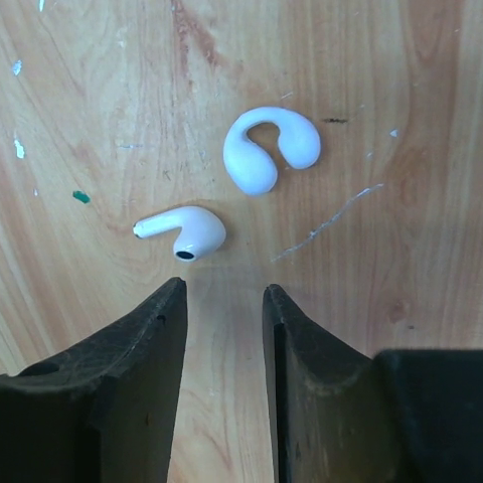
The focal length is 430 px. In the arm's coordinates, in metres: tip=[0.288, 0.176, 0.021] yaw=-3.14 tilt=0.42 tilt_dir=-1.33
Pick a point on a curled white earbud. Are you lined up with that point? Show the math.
Curled white earbud: pixel (201, 236)
Where the gripper would land: (226, 279)
Error right in the picture ≈ -0.006 m
Error up in the picture ≈ 0.022 m
Picture right, in the arm's axes = (cos(yaw), sin(yaw)) = (cos(-3.14), sin(-3.14)) = (-1.000, -0.002)
Picture up, in the arm's axes = (-sin(yaw), cos(yaw)) = (0.002, -1.000)
Move = error right × picture right + error up × picture up = -0.006 × (-1.000, -0.002) + 0.022 × (0.002, -1.000) = (0.006, -0.022) m
Target = tip + move = (0.288, 0.176) + (0.006, -0.022) = (0.294, 0.154) m
Length of the move = √(0.006² + (-0.022)²) = 0.023 m
Lined up (within 0.02 m)? 0.023 ≥ 0.02, so no
